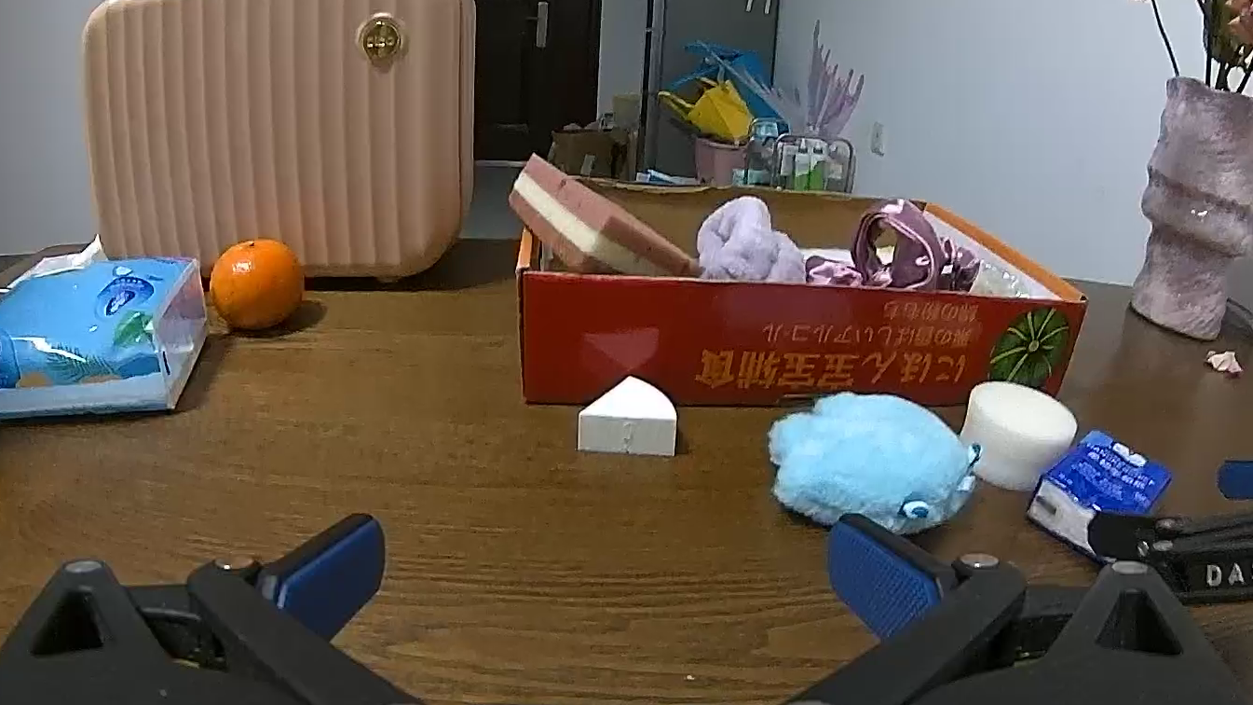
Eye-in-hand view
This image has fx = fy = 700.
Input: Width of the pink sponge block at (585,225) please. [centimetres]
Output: 3.7 centimeters, roughly.
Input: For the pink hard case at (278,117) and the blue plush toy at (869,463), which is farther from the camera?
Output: That would be the pink hard case.
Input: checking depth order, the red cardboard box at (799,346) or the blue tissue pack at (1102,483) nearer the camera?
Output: The blue tissue pack is closer to the camera.
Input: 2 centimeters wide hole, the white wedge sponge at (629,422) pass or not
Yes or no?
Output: no
